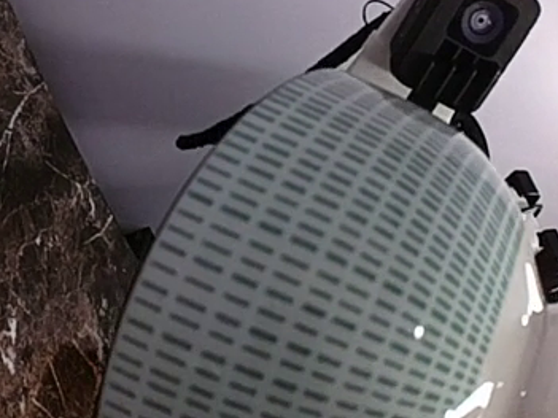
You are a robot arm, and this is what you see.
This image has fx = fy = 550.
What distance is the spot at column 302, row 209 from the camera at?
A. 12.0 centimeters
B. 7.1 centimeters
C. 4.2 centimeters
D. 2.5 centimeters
B

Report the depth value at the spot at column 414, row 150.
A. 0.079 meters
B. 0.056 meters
A

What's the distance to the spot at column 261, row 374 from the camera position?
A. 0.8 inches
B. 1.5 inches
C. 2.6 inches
C

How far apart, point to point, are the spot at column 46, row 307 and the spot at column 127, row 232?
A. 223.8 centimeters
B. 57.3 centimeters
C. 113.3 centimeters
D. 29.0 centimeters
D

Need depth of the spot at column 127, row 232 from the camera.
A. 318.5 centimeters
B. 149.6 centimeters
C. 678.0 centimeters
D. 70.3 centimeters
D

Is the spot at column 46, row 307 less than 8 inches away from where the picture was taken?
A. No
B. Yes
A

